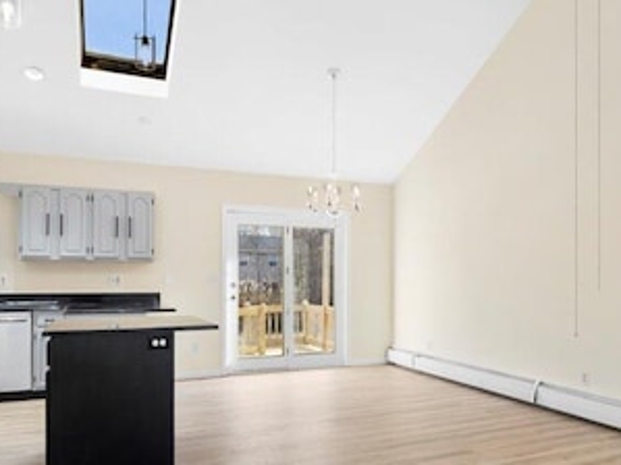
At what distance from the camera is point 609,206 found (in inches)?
181

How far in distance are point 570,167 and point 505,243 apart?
1.20 meters

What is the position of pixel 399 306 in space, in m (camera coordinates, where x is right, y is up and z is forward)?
(1.32, -1.07, 8.45)

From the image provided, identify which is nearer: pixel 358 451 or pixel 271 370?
pixel 358 451

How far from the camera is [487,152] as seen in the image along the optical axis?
6.41 m

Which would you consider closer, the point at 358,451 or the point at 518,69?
the point at 358,451

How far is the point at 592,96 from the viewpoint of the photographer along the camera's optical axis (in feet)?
15.9

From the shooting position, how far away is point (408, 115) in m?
7.09

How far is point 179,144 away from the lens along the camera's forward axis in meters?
7.49

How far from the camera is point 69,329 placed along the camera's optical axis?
3914 millimetres

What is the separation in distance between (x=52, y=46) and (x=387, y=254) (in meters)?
4.75

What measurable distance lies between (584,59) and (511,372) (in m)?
3.14

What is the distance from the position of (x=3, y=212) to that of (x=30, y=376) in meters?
1.83

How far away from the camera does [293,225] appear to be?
8.45 m

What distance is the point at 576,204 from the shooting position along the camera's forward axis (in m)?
4.99

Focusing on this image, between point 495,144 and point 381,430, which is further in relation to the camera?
point 495,144

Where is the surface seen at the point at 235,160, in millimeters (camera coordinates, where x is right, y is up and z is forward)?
(-835, 871, 7940)

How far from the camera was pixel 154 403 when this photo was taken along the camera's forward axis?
393 cm

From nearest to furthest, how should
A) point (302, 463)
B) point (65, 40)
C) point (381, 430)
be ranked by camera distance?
1. point (302, 463)
2. point (381, 430)
3. point (65, 40)

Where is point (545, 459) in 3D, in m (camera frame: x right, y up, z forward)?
(1.58, -1.54, 3.68)

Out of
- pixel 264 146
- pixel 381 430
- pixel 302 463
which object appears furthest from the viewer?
pixel 264 146

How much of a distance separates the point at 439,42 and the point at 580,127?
5.73ft

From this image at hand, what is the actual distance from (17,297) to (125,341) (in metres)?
3.93
